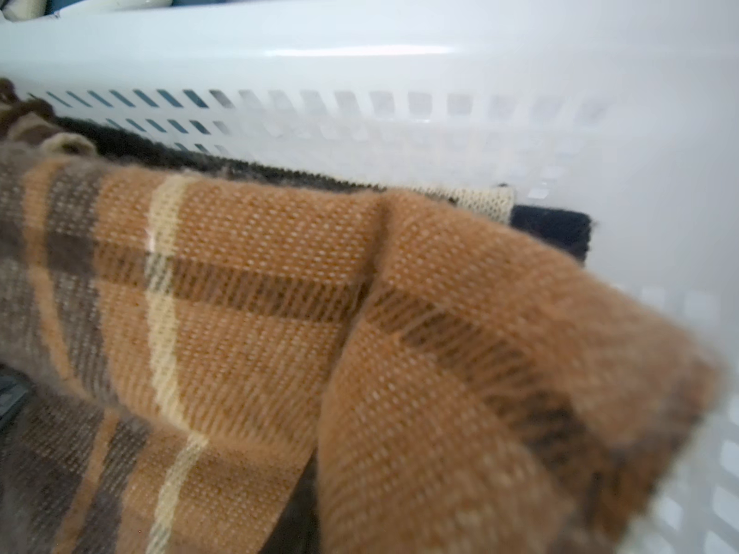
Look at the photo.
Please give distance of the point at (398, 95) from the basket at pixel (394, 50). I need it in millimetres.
12mm
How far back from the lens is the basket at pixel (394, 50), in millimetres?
79mm
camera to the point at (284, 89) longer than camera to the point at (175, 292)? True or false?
true
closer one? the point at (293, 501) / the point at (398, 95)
the point at (293, 501)
